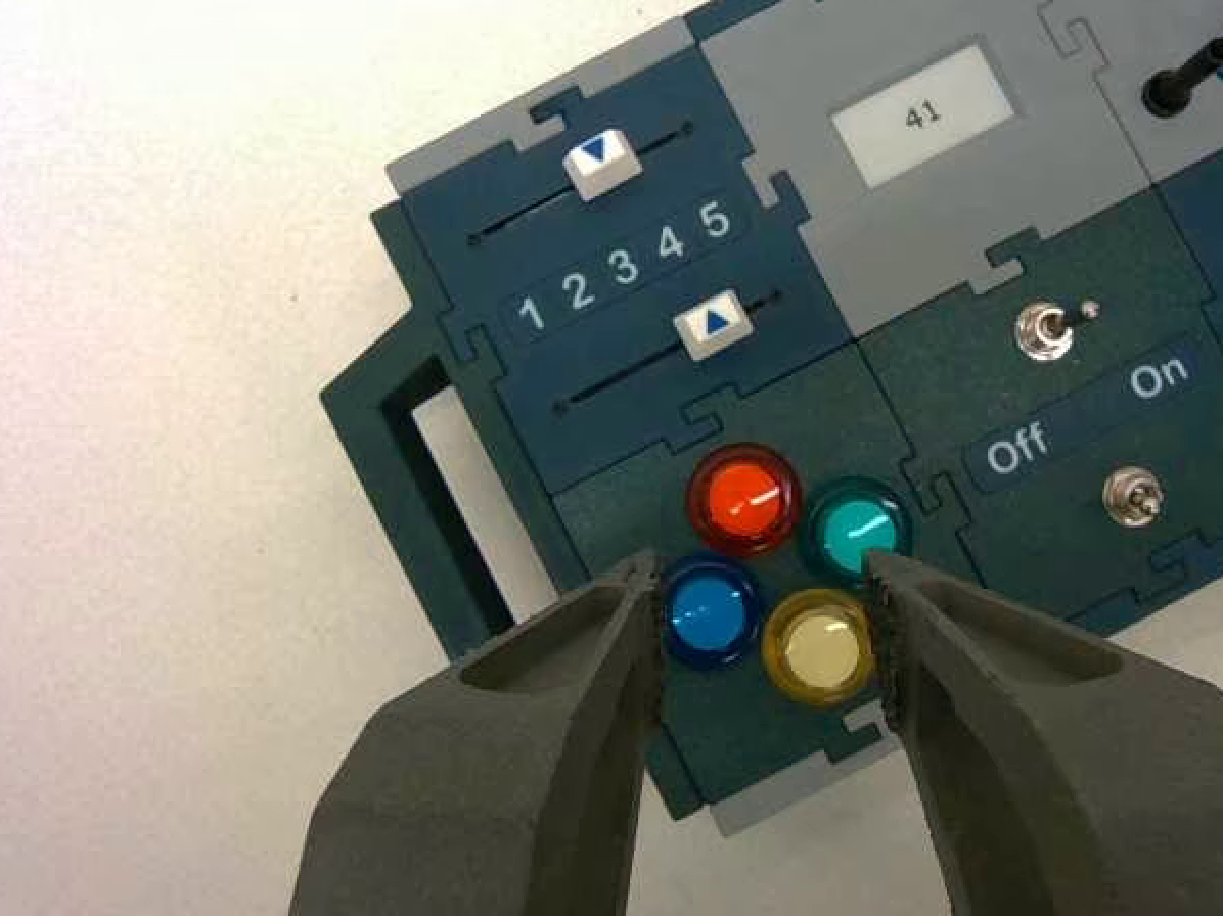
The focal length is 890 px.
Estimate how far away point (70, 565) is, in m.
0.31
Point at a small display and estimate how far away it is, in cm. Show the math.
Position in the image: (923, 119)
Endpoints: (848, 154), (996, 78)
Apparent size = sqrt((996 - 848)^2 + (154 - 78)^2) = 166 px
Actual size: about 5.0 cm
Distance from the camera = focal length * actual size / apparent size = 890 * 5.0 / 166 = 26.8 cm
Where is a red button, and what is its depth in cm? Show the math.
Position in the image: (745, 501)
Endpoints: (688, 500), (802, 500)
Apparent size = 802 - 688 = 114 px
Actual size: about 3.2 cm
Distance from the camera = focal length * actual size / apparent size = 890 * 3.2 / 114 = 25.0 cm
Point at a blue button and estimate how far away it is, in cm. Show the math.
Position in the image: (710, 618)
Endpoints: (713, 557), (713, 669)
Apparent size = 669 - 557 = 112 px
Actual size: about 3.2 cm
Distance from the camera = focal length * actual size / apparent size = 890 * 3.2 / 112 = 25.4 cm
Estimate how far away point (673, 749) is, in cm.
25.5
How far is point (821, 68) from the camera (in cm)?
26.2
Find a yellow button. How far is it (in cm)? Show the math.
Position in the image: (819, 649)
Endpoints: (819, 589), (819, 706)
Apparent size = 706 - 589 = 117 px
Actual size: about 3.2 cm
Distance from the camera = focal length * actual size / apparent size = 890 * 3.2 / 117 = 24.3 cm
